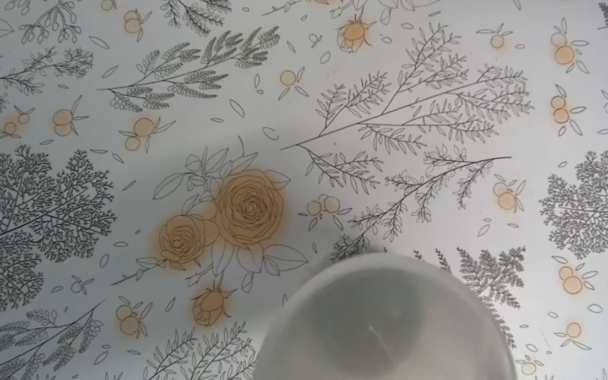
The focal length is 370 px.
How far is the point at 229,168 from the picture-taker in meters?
0.231

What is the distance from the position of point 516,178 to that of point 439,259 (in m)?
0.067

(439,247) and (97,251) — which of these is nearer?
(439,247)

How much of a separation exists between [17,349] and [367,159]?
0.723ft

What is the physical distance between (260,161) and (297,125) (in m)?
0.030

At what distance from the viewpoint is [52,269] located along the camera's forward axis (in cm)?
23.5

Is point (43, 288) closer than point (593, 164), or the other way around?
point (593, 164)

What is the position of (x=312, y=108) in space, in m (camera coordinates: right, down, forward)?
(0.007, -0.046, 0.230)

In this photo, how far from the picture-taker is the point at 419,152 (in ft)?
0.715

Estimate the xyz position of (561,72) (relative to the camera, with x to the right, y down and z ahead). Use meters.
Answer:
(0.162, -0.069, 0.213)

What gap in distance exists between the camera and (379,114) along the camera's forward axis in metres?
0.224

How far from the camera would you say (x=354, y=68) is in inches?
9.07

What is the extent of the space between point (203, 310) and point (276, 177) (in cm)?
8.2

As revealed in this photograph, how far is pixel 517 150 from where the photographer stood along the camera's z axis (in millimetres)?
210

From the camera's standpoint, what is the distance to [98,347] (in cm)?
22.5

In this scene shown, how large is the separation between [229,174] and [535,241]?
186 mm

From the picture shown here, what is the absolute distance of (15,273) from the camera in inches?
9.34

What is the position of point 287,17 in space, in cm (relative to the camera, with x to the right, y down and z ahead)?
(-0.8, -10.0, 24.0)

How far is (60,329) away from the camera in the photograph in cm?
22.9

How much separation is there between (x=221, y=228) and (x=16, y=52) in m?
0.161

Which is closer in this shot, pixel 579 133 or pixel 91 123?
pixel 579 133
